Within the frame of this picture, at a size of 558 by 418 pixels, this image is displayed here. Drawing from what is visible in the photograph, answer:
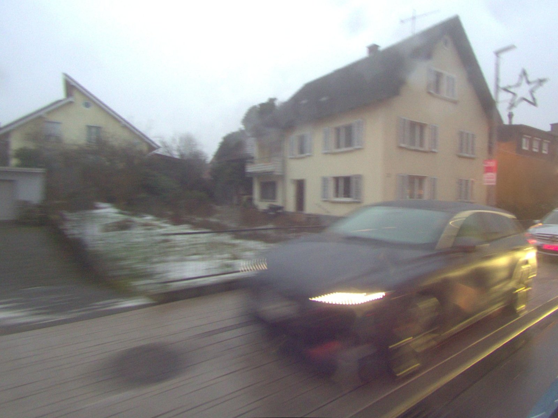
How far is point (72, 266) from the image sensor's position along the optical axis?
29.7 ft

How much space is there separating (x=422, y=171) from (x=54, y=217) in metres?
16.3

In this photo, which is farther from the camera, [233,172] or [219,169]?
[219,169]

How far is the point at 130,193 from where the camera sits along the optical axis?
23.4 m

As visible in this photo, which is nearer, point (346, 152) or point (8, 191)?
point (346, 152)

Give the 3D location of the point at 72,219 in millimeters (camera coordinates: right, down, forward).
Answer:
(-9539, 450, 16408)

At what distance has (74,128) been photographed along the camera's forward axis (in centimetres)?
3602

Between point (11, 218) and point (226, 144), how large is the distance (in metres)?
16.0

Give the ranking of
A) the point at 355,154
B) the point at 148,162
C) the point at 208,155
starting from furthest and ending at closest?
the point at 208,155, the point at 148,162, the point at 355,154

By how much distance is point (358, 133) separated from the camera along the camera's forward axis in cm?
1597

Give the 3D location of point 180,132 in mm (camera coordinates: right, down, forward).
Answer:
(-9190, -6874, 32723)

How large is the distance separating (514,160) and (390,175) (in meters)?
10.5

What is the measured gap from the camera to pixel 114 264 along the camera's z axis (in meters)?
6.68

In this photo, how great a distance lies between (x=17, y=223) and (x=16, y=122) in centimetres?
2102

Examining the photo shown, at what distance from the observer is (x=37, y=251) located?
10.9m

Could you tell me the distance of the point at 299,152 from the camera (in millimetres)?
21867

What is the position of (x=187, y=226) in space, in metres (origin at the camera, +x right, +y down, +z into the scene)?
(-3.95, 0.71, 15.18)

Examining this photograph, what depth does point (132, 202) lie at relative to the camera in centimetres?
2295

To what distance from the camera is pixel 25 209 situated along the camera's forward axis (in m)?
19.3

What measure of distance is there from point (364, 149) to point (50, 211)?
14.9 metres

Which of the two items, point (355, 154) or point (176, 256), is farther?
point (355, 154)

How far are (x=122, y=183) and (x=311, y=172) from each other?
13.0m

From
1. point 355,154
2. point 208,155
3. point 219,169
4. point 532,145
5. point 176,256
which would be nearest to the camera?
point 176,256
